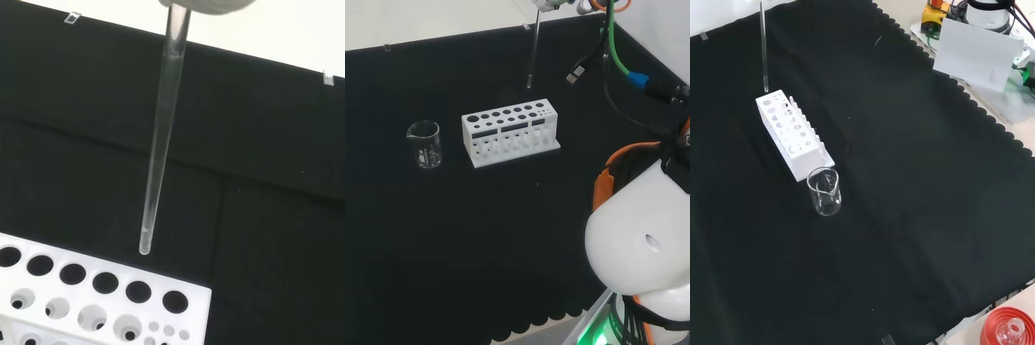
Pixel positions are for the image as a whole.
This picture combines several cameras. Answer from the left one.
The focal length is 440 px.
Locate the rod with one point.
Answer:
(159,137)

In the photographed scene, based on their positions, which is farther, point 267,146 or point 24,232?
point 267,146

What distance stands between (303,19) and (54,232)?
2.571 feet

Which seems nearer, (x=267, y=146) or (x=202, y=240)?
(x=202, y=240)

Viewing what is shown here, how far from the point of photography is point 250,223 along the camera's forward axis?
0.558 m

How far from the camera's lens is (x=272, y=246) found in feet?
1.768

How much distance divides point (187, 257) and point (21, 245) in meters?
0.195

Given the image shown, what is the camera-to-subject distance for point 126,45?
0.819m

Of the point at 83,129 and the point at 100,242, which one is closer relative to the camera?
the point at 100,242

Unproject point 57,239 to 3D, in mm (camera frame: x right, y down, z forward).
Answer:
(-131, 76, 495)

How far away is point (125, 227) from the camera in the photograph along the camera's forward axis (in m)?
0.523

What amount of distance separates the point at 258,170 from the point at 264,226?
0.335ft

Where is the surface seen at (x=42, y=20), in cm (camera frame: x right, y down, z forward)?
(-24.7, -28.9, 83.4)

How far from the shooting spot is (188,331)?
33.4 centimetres

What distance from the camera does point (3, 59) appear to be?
72.5cm

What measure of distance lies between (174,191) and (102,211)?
10.1cm

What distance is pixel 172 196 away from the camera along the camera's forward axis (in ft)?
1.871

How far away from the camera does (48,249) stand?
1.276 ft
